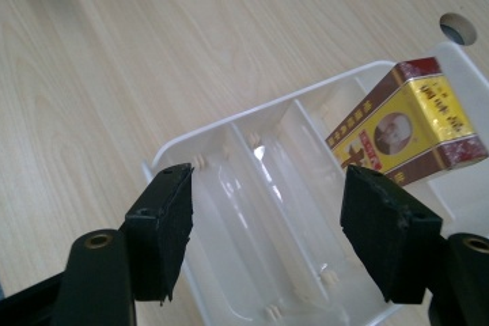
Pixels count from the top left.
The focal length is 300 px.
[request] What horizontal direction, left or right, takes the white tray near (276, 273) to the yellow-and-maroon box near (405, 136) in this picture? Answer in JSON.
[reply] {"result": "right"}
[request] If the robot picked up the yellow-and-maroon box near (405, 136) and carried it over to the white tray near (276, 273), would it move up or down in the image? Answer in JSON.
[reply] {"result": "down"}
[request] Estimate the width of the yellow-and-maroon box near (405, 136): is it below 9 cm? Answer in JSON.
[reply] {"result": true}
